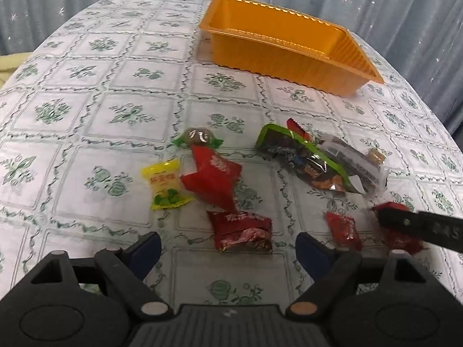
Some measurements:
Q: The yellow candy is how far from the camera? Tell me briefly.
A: About 0.19 m from the camera.
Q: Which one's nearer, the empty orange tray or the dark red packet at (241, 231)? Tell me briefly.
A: The dark red packet, it seems.
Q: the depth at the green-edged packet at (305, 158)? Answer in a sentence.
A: It's roughly 0.22 m from the lens.
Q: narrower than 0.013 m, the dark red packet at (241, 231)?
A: No
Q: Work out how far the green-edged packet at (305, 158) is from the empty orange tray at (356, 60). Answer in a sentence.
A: The distance is about 0.28 m.
